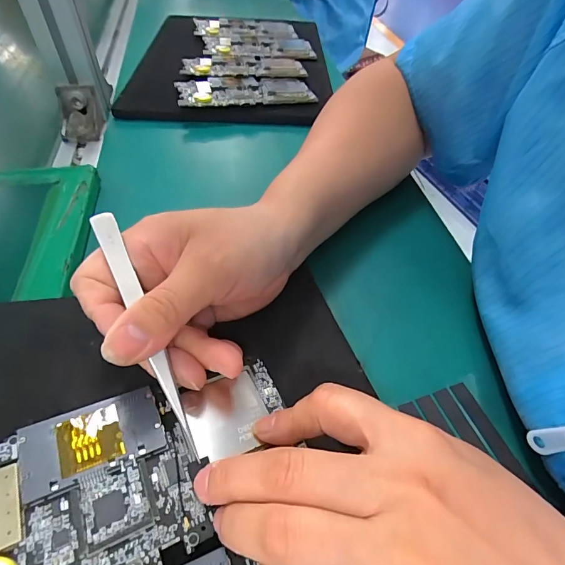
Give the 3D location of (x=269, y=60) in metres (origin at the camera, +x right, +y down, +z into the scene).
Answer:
(-0.017, -0.288, 0.477)

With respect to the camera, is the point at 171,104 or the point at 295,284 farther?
the point at 171,104

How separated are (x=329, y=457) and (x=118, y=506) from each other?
0.092 metres

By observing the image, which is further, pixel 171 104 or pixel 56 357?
pixel 171 104

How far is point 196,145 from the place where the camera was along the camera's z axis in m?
0.398

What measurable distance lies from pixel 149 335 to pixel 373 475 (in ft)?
0.339

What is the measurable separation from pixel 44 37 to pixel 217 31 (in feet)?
0.898

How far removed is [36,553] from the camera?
137 millimetres

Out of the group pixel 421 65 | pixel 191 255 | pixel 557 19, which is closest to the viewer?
pixel 191 255

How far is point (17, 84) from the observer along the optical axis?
1.236 meters

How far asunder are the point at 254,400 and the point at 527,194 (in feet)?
0.627

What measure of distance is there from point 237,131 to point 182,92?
0.077m

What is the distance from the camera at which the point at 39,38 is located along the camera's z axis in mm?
333

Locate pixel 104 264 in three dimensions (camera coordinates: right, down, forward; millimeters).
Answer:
(-84, -8, 173)

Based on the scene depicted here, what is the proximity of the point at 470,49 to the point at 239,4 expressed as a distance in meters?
0.801

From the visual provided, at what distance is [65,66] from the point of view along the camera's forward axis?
0.344 meters

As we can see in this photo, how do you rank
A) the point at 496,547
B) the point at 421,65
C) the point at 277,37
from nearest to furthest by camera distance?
the point at 496,547 → the point at 421,65 → the point at 277,37

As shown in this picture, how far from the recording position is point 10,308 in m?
0.204

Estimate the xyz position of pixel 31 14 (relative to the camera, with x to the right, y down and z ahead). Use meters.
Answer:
(-0.220, -0.234, 0.318)

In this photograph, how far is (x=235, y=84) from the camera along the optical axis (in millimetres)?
423

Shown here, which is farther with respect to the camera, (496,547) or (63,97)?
(63,97)

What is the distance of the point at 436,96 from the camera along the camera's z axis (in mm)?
279

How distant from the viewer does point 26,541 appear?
13.9 centimetres
